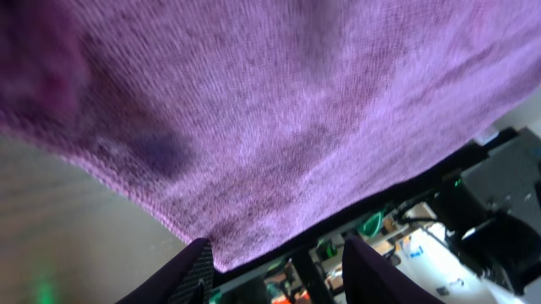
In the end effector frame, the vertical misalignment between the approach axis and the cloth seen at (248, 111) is four centimetres up.
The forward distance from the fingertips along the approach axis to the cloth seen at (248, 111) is two centimetres.
